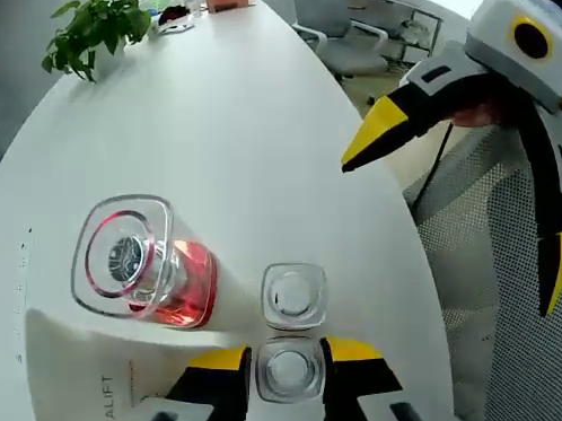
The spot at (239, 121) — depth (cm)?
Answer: Around 33.3 cm.
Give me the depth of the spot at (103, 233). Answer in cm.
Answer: Close to 6.1 cm.
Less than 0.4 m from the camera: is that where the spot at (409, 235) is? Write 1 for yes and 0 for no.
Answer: 1
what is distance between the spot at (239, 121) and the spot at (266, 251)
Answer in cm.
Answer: About 20.5 cm, straight-line.
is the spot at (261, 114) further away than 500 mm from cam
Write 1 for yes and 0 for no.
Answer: 0
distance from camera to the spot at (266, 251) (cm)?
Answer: About 23.4 cm.
